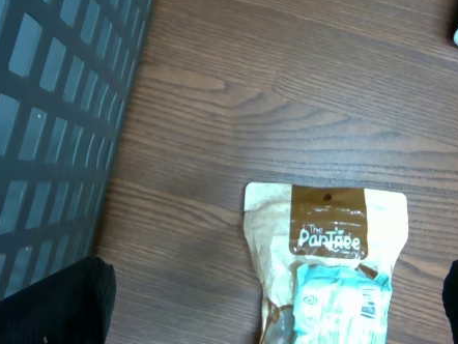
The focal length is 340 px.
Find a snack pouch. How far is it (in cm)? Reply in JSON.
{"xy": [325, 234], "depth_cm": 29.6}
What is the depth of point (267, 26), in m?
0.352
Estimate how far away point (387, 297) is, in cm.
27.2
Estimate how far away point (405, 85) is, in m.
0.353
